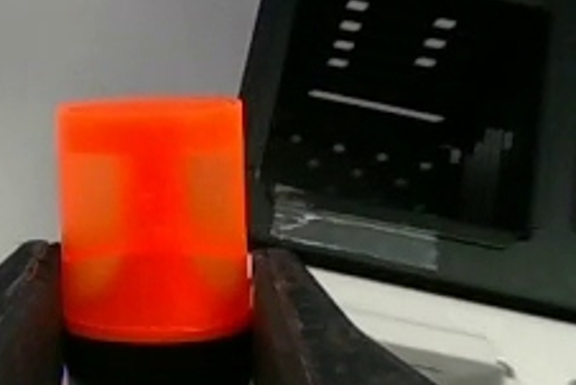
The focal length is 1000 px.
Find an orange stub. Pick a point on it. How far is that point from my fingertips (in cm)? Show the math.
Where the fingertips would meet: at (159, 266), depth ≈ 14.9 cm
Orange stub: at (154, 207), depth ≈ 12.8 cm
Forward = object depth − fingertip depth = 12.8 − 14.9 = -2.1 cm
Right of the fingertips ≈ 0.0 cm
Down from the fingertips ≈ -1.0 cm
Distance = √(forward² + right² + down²) = √((-2.1)² + 0.0² + (-1.0)²) = 2.3 cm
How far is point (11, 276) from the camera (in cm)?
12.7
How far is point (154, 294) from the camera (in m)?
0.13
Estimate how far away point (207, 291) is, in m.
0.13
